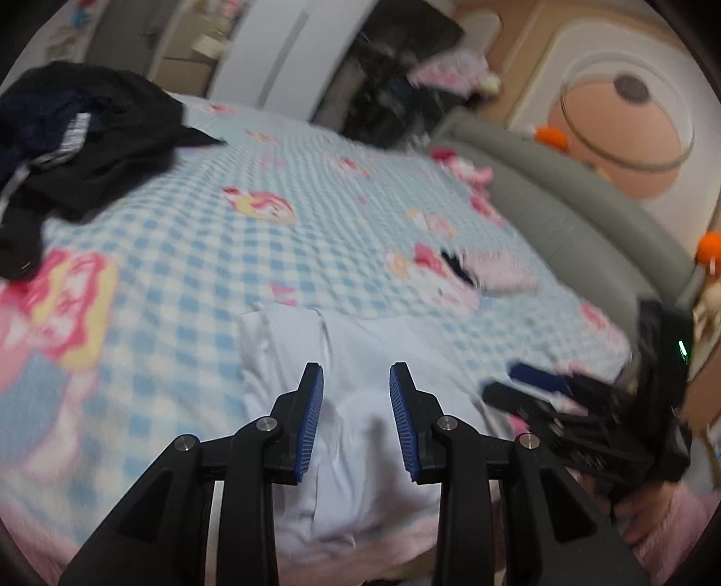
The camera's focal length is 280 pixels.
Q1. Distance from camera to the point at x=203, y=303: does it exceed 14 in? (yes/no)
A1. No.

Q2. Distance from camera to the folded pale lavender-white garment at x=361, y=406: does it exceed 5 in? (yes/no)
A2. Yes.

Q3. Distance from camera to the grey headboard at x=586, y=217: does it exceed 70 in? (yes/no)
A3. No.

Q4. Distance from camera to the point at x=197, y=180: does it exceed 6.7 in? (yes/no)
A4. Yes.

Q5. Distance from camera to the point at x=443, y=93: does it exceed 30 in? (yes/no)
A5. Yes.

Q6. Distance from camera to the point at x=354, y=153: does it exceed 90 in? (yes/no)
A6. No.

